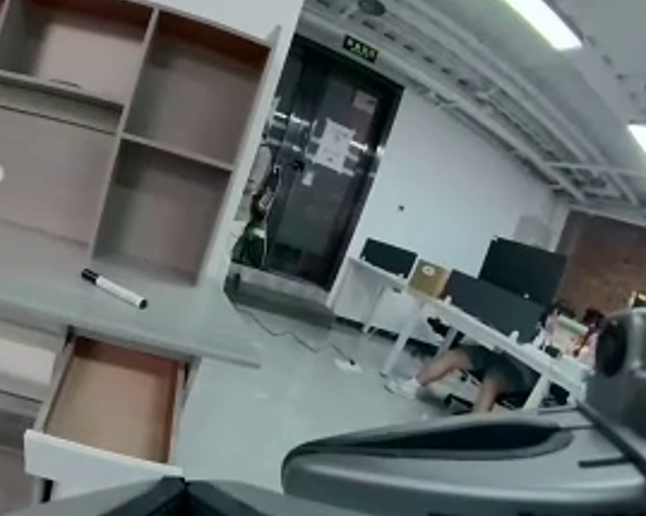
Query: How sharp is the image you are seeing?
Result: Slightly blurry and low-resolution
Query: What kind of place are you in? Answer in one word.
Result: Office
Query: How much is the distance from the drawer at x=116, y=402 to the marker pen at x=116, y=289 (millimetres)? Digits only.
Result: 188
Query: Give me the depth of the drawer at x=116, y=402. (Unit: millimetres) Digits only.
Result: 459
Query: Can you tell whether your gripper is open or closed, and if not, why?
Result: Unclear; jaws not fully visible
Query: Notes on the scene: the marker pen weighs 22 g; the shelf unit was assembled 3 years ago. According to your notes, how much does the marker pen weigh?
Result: The marker pen weighs 22 g.
